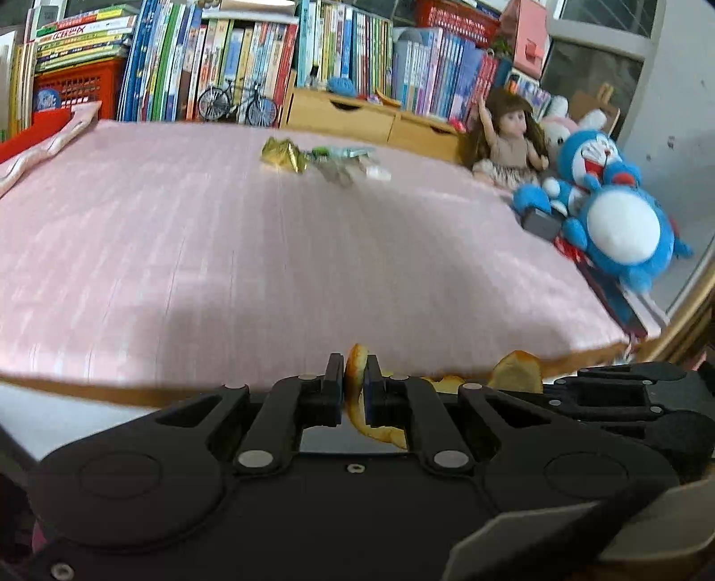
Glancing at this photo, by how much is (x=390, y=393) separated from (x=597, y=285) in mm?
467

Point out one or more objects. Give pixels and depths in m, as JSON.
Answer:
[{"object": "pink-covered table", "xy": [223, 250], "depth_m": 0.257}]

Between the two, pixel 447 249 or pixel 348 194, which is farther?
pixel 348 194

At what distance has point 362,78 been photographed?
0.678 metres

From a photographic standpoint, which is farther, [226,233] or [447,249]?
[447,249]

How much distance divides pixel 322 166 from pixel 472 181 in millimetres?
359

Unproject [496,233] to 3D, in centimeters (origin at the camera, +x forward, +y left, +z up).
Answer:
(45.5, -20.6, 7.2)

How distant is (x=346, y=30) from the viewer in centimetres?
59.2

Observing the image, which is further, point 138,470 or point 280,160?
point 280,160

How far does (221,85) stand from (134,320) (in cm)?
60.9

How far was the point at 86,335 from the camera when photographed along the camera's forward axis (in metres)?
0.155

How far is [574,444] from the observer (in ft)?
0.178

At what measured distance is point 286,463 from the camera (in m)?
0.058

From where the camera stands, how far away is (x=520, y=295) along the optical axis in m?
0.328

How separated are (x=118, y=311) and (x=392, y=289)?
0.210 metres

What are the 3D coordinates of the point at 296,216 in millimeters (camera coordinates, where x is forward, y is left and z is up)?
(331, 60, 67)

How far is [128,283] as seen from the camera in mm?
198

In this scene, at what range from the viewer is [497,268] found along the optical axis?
0.361m
